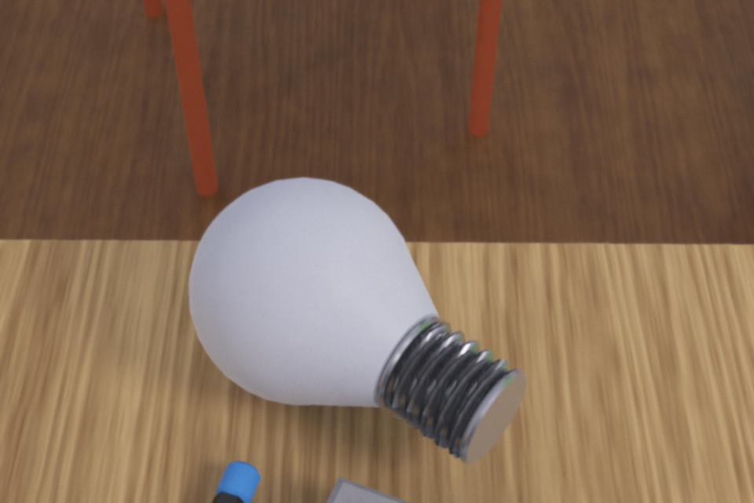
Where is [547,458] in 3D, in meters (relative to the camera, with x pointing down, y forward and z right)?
(0.052, 0.298, 0.043)

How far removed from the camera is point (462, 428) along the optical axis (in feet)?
0.870

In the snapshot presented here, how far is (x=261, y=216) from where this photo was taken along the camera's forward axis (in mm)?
276

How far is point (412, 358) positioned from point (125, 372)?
86 millimetres

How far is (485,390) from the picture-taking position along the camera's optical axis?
265 millimetres

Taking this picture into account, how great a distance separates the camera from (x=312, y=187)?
284 millimetres

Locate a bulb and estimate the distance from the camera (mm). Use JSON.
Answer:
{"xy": [341, 317], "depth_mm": 269}

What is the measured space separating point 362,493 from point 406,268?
0.054 meters

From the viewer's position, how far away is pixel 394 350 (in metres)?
0.272

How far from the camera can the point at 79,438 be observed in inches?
11.85

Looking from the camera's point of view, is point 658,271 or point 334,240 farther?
point 658,271

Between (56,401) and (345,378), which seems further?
(56,401)

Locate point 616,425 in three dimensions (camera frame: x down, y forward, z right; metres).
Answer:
(0.044, 0.304, 0.061)

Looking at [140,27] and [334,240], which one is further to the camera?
[140,27]

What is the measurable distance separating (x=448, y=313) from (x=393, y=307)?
0.056m

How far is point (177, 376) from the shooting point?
1.027ft

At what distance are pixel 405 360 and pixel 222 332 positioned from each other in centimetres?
4.3

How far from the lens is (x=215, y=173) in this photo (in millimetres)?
1546
